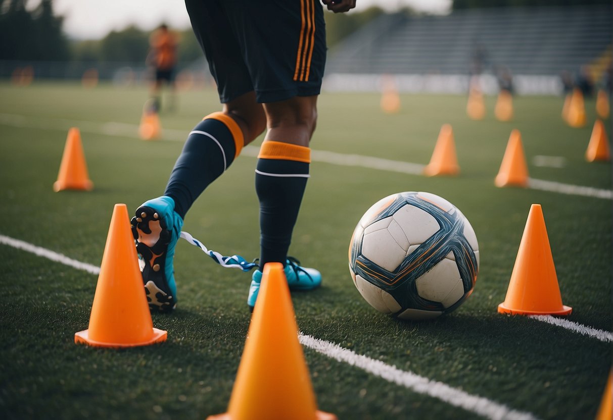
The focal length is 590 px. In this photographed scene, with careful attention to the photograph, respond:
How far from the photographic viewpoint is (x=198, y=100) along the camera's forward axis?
23.0 m

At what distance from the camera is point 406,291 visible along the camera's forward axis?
2359 mm

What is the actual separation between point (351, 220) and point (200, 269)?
173 cm

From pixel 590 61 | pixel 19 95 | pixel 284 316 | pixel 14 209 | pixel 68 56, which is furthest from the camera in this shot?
pixel 68 56

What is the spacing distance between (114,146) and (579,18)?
4432 cm

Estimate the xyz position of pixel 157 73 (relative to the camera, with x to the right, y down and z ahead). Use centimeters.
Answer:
(-403, -370, 1584)

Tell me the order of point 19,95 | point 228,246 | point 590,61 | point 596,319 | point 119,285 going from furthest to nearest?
point 590,61 → point 19,95 → point 228,246 → point 596,319 → point 119,285

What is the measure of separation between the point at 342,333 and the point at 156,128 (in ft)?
29.4

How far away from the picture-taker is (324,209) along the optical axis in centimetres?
517

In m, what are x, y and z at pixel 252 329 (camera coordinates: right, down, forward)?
(-0.15, 0.32, 1.58)

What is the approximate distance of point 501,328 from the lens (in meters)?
2.35

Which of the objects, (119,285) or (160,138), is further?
(160,138)

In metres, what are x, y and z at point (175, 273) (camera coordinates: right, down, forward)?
(-0.73, 0.36, 3.26)

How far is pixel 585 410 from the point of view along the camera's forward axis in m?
1.66

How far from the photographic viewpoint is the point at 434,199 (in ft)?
8.36

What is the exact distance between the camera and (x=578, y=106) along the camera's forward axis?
13953 mm

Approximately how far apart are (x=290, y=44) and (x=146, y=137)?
8.67 m

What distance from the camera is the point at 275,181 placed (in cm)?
246

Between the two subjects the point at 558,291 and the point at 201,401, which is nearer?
the point at 201,401

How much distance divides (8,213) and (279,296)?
3.65m

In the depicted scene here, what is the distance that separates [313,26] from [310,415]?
155 cm

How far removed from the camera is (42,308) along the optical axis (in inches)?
97.4

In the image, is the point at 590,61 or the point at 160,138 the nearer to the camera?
the point at 160,138
